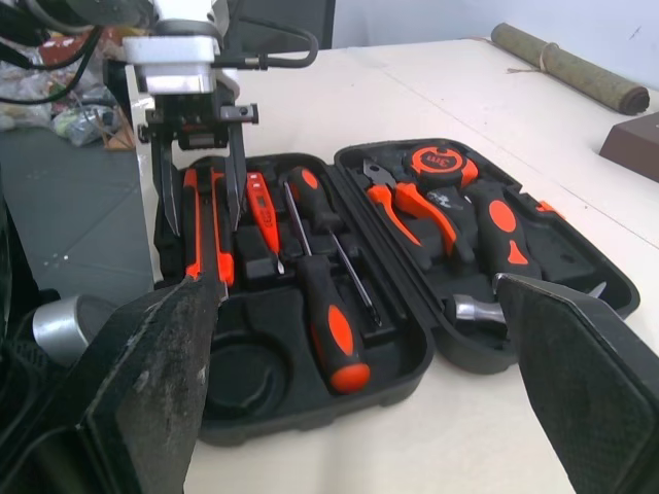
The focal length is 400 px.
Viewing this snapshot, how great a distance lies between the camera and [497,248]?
270mm

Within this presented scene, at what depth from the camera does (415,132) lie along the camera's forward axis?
0.479 metres

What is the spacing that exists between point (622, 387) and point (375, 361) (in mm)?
171

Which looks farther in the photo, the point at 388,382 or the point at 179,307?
the point at 388,382

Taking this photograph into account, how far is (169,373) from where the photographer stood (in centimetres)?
6.8

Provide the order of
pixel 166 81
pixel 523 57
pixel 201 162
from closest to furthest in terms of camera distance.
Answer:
pixel 166 81
pixel 201 162
pixel 523 57

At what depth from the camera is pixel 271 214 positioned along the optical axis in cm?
30.0

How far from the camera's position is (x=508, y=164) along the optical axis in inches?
16.82

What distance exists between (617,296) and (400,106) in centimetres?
37.4

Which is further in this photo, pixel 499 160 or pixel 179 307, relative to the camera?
pixel 499 160

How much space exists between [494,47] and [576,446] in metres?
0.862

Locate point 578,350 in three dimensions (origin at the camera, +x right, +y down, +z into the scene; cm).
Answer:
(4.2, 1.8, 6.8)

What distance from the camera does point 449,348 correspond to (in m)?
0.223

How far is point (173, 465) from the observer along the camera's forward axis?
68 mm

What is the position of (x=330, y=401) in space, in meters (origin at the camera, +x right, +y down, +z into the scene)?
(0.000, 0.074, 0.192)

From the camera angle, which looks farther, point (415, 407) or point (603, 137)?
point (603, 137)

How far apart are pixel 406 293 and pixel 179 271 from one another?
14.1 cm

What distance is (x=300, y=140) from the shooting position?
446 mm

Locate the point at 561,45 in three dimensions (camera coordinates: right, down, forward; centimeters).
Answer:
(42.3, -36.8, 73.3)

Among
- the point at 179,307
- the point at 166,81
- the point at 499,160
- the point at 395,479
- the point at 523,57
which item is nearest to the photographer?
the point at 179,307

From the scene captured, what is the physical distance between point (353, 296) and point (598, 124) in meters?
0.468

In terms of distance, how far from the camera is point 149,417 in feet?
0.198

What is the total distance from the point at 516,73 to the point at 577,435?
728 millimetres
